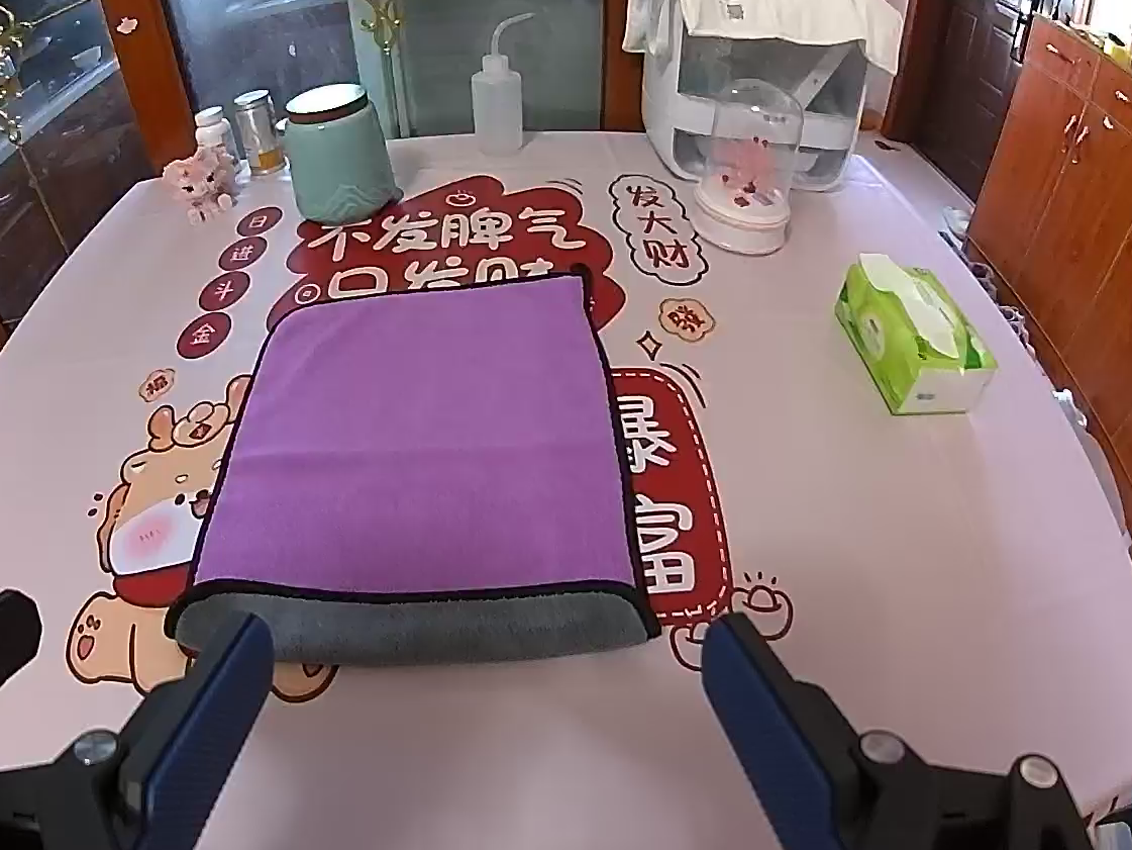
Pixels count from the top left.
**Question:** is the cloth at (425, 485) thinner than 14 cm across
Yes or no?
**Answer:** no

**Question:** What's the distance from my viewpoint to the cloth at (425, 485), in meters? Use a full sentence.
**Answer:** The distance from the camera to the cloth at (425, 485) is 0.413 m.

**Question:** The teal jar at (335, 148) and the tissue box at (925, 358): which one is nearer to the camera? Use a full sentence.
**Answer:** Of the teal jar at (335, 148) and the tissue box at (925, 358), the camera is closer to the tissue box.

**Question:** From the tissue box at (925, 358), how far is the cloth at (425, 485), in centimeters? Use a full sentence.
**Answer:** The distance of the tissue box at (925, 358) from the cloth at (425, 485) is about 39.9 cm.

